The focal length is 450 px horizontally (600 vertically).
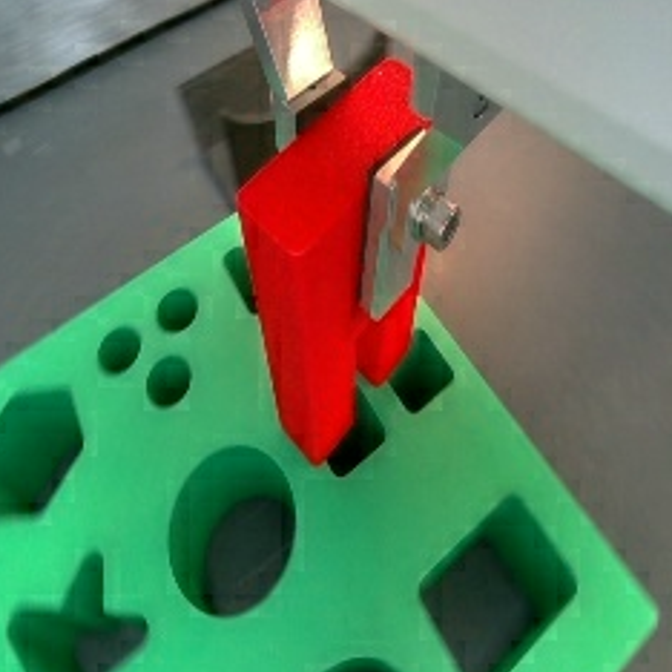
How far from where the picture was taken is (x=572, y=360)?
0.873 ft

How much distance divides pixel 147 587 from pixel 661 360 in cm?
28.5

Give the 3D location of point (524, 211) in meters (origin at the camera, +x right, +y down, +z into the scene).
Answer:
(0.130, -0.065, 0.317)

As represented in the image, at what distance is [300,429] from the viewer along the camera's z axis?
0.175m

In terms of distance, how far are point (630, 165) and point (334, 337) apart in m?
0.089

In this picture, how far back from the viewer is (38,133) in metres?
0.376

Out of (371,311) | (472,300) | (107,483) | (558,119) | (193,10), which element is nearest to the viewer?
(558,119)

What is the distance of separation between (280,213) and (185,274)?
0.469ft

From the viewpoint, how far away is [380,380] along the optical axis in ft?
0.665

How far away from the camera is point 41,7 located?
0.426 meters

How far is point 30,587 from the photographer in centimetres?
17.3

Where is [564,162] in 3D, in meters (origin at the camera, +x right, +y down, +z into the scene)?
(0.168, -0.096, 0.336)

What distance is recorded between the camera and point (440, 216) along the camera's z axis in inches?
4.38

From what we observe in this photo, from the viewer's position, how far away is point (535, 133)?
0.351m

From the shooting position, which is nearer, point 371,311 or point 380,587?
point 371,311

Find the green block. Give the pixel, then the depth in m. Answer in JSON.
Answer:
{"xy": [110, 463], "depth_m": 0.194}

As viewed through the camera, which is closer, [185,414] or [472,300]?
[185,414]

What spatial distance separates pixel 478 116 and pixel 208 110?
29.0 centimetres
